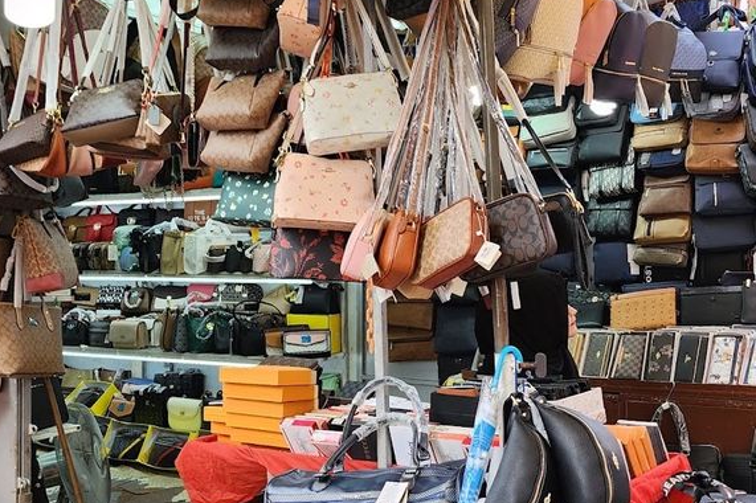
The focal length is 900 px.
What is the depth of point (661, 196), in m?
5.543
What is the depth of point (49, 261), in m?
3.990
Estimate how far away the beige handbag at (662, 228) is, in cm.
556.2
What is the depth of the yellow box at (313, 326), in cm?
594.1
